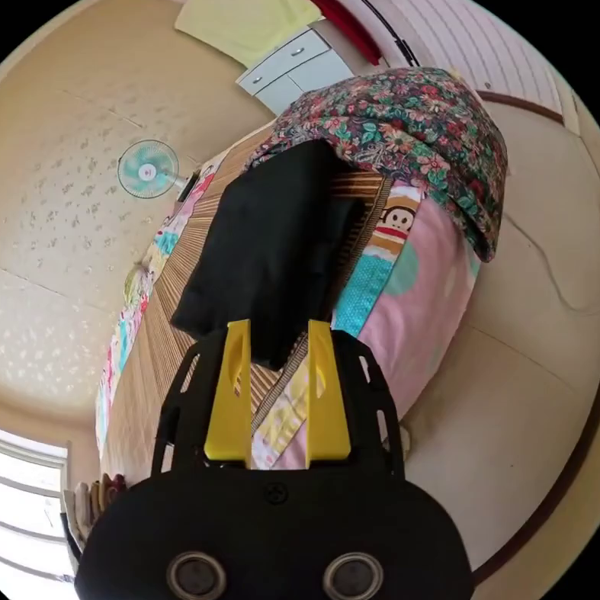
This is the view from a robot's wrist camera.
The surface at (x=314, y=276) appears at a camera distance of 24 cm.
The surface at (x=279, y=150) and the surface at (x=248, y=493) sit about 44 cm from each other.
Of the pair the surface at (x=279, y=150) and the surface at (x=205, y=444), the one farther out is the surface at (x=279, y=150).
distance from the surface at (x=336, y=210) to the surface at (x=276, y=174) is roughly 13 cm
